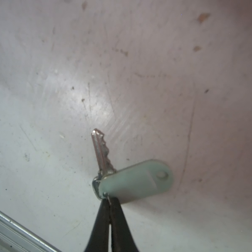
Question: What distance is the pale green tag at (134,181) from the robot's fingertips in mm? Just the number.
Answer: 26

